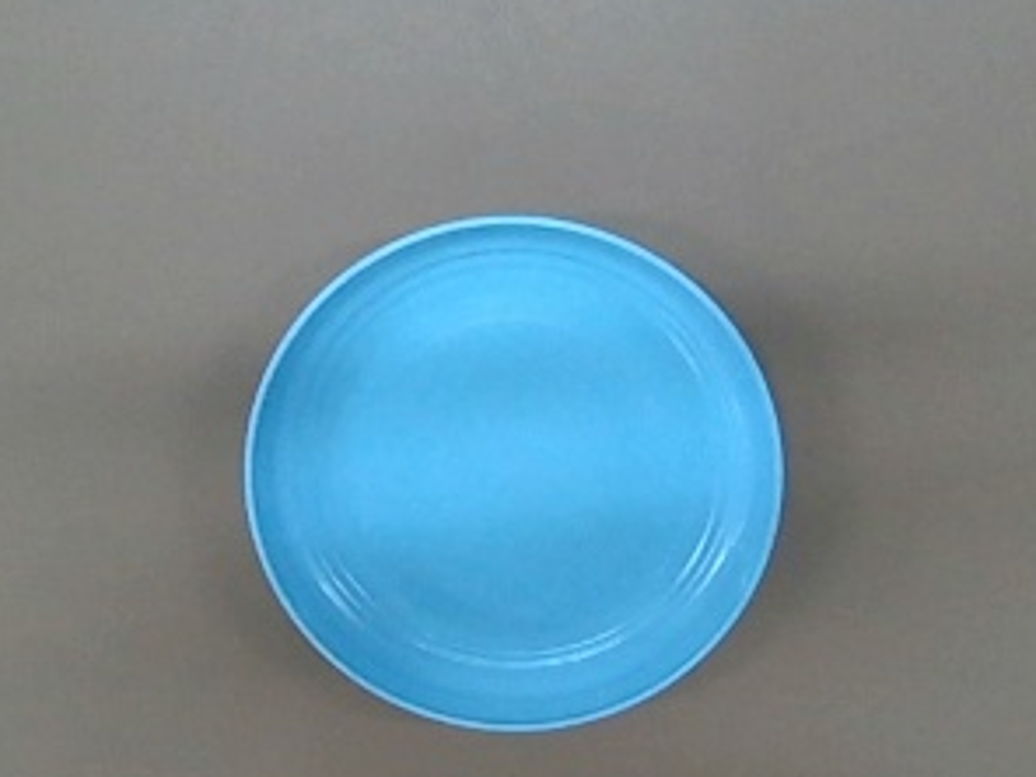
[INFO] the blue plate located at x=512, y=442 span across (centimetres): 19.6
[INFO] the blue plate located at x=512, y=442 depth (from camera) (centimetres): 51.5
